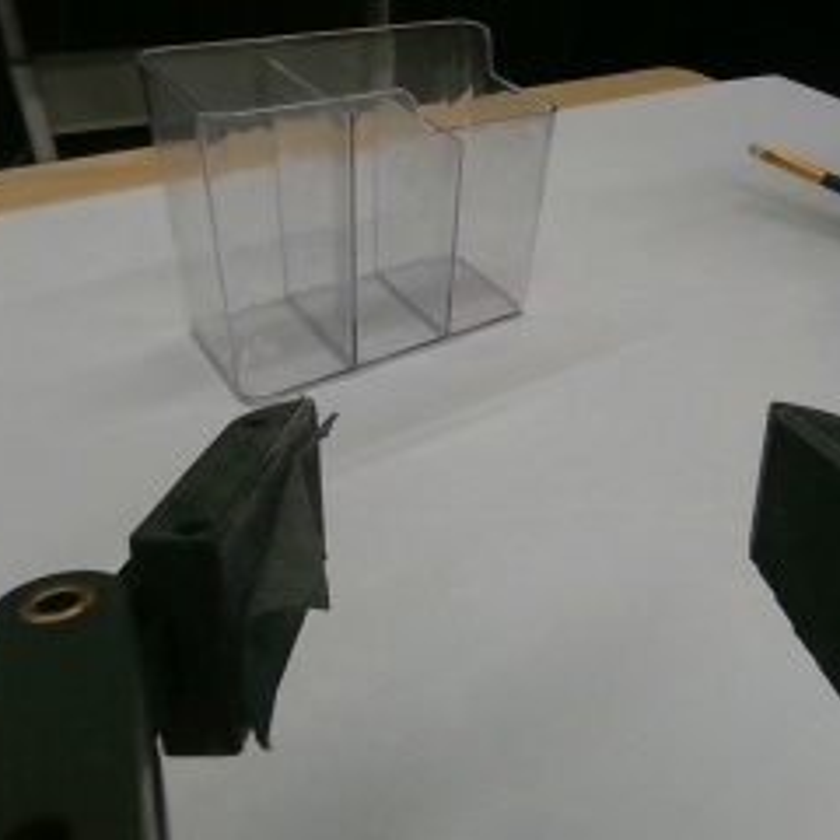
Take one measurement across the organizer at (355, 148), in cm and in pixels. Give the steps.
Real size: about 13.0 cm
Edge pixels: (173, 230), (542, 165)
Size in the image = sqrt((542 - 173)^2 + (230 - 165)^2) = 375 px
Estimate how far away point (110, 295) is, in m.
0.311
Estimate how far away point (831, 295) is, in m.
0.362
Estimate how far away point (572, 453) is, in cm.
26.2
